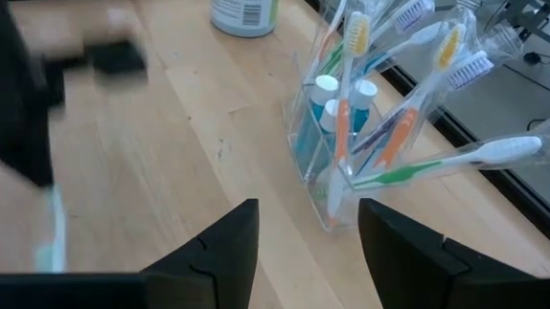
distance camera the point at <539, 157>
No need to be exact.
around 7 inches
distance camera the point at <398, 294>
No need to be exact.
around 3 inches
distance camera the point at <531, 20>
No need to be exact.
around 89 inches
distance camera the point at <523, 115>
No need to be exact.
around 75 inches
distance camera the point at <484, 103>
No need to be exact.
around 75 inches
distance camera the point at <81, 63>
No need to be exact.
around 8 inches
